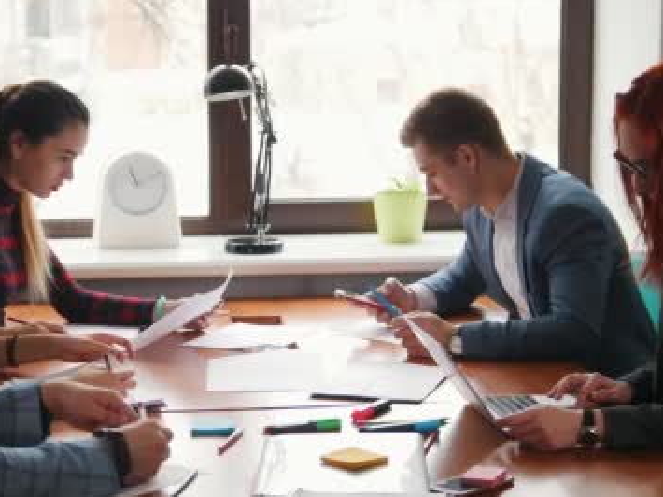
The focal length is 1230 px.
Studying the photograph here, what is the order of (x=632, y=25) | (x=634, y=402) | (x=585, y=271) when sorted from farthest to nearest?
(x=632, y=25), (x=585, y=271), (x=634, y=402)

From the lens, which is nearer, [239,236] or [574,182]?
[574,182]

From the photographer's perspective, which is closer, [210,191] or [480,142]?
[480,142]

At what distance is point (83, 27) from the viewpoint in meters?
3.56

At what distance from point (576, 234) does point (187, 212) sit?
62.0 inches

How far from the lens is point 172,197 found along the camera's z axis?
345cm

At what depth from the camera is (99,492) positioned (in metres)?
1.47

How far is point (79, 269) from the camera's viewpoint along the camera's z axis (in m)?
3.17

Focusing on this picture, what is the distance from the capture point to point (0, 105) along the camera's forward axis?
8.52 feet

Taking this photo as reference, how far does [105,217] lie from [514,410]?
6.05 ft

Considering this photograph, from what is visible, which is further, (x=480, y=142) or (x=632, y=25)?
(x=632, y=25)

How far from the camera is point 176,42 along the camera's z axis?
11.8 ft

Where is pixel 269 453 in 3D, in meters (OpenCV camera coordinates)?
(-0.08, 0.28, 1.66)

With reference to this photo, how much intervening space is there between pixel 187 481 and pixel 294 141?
2.23 m

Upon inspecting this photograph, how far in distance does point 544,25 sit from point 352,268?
107 cm

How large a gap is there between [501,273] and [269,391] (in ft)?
2.89

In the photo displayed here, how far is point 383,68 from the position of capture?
370cm

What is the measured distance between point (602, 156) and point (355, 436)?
7.24 ft

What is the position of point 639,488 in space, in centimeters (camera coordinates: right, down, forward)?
(38, 30, 154)

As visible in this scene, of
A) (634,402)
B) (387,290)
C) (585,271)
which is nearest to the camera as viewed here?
(634,402)

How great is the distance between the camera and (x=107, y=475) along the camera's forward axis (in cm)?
148

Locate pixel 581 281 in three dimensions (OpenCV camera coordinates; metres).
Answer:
(0.48, 0.06, 2.37)

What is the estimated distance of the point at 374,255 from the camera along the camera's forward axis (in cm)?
330
